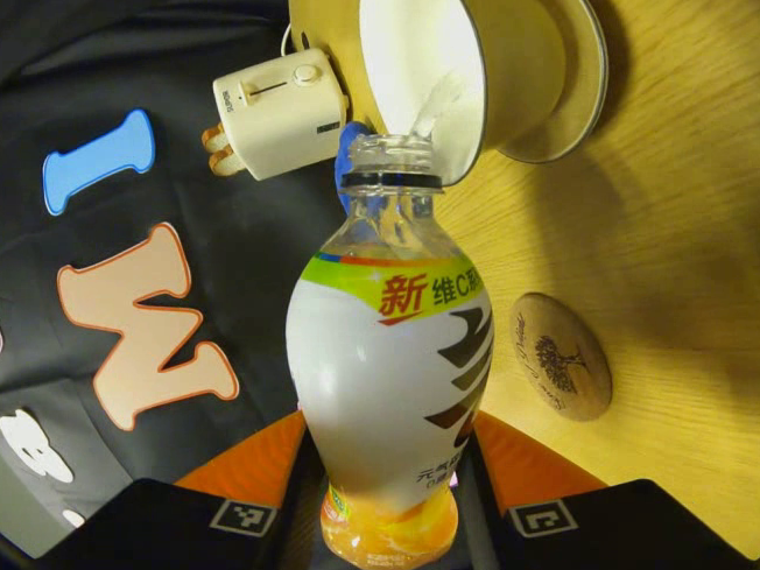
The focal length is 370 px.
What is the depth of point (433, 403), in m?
0.082
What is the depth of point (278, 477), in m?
0.080
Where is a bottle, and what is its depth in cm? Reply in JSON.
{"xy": [391, 308], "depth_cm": 8.1}
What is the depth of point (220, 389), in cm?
56.7
